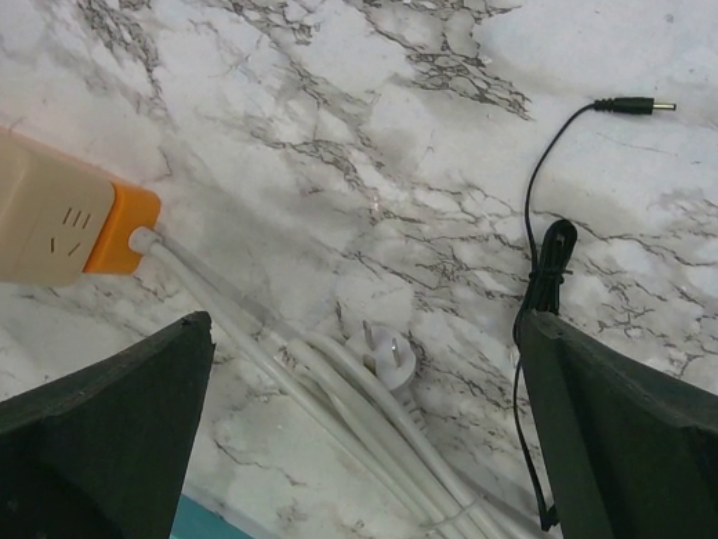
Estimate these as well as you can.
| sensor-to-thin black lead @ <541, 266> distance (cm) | 24.2 |
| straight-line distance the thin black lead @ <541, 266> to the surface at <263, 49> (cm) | 18.7 |
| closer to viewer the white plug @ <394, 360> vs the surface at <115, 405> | surface at <115, 405> |
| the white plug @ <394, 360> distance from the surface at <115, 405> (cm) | 15.9 |
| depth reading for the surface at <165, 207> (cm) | 30.3 |
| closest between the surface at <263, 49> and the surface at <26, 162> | surface at <26, 162> |
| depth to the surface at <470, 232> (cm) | 26.6 |
